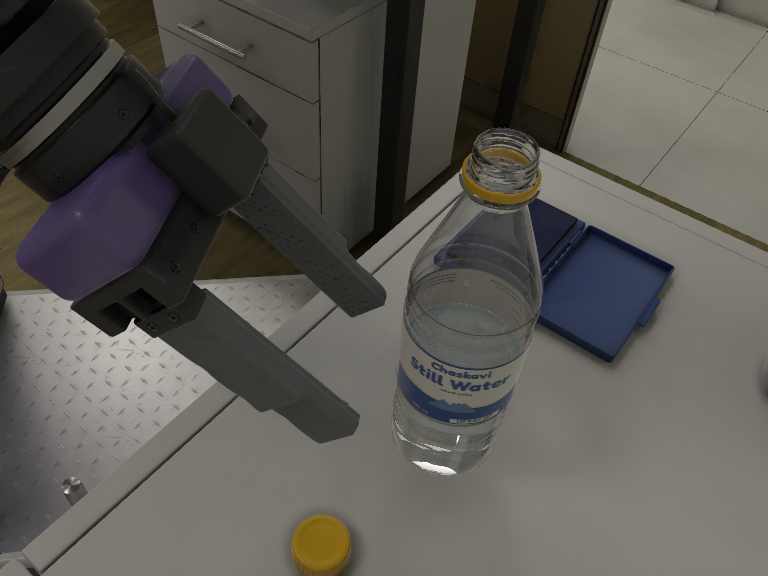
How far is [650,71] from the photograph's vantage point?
2.289 meters

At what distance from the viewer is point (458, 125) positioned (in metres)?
2.022

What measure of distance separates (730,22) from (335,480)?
2.744 metres

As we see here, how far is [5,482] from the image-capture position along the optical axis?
3.360 feet

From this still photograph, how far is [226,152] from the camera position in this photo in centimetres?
25.8

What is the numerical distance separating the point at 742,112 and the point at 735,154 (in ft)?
0.788

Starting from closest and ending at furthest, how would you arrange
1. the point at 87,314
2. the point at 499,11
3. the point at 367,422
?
the point at 87,314, the point at 367,422, the point at 499,11

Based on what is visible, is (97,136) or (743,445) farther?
(743,445)

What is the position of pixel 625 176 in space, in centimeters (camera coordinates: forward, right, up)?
(190.5, 66.2, 30.6)

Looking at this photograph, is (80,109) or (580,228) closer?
(80,109)

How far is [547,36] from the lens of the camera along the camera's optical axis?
1.778 m

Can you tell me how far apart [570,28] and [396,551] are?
1630 mm

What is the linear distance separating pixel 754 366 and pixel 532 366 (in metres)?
0.154

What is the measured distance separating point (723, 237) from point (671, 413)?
190 millimetres

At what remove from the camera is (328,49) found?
120.9 cm

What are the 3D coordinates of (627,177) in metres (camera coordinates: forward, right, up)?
(1.903, 0.667, 0.302)

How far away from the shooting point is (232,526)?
1.242 feet

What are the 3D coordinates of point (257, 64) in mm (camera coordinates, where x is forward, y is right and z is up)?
(1284, -234, 413)

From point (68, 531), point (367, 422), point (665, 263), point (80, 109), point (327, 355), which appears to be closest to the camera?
point (80, 109)

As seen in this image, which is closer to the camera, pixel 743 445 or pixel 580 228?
pixel 743 445

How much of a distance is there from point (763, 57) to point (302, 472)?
2.572 m

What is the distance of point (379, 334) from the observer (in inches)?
18.63

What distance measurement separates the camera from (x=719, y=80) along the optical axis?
2.275 m
